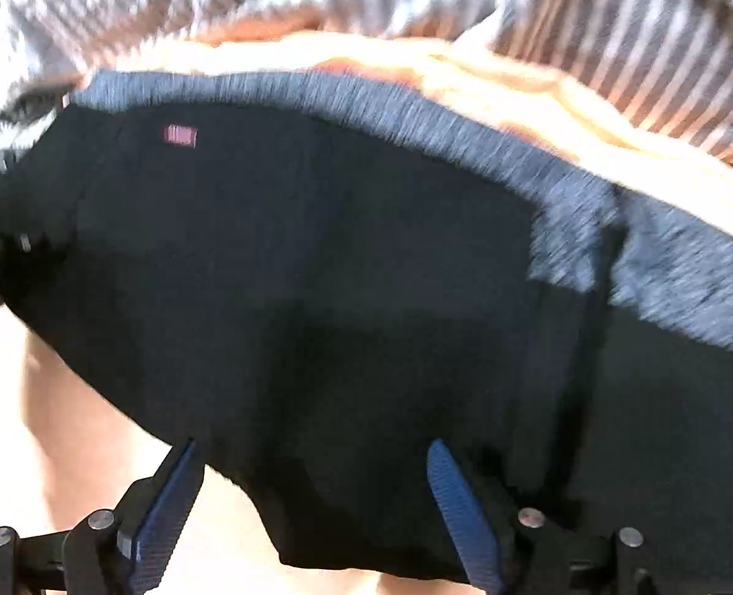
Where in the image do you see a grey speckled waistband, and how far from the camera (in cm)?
[448, 121], 17.5 cm

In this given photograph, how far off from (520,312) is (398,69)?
153 millimetres

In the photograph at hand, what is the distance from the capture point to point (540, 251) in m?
0.159

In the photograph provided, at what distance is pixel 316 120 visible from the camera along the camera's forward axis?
0.185m

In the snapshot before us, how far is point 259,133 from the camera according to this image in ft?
0.610

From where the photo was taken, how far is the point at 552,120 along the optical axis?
0.187 m

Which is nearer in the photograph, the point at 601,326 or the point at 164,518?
the point at 164,518

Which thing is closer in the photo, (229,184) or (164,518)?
(164,518)

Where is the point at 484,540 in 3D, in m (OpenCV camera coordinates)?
(0.029, 0.054, 0.071)

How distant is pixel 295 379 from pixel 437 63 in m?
0.191

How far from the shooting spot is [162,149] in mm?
192

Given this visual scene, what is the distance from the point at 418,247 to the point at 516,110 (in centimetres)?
11.4

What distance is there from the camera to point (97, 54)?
0.712ft

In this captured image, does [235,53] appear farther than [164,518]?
Yes

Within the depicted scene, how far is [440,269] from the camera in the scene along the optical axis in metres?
0.158

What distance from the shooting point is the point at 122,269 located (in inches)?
6.79

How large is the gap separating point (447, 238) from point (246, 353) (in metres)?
0.099

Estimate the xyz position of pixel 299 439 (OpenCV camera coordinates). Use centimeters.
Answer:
(-2.6, 5.7, 14.4)
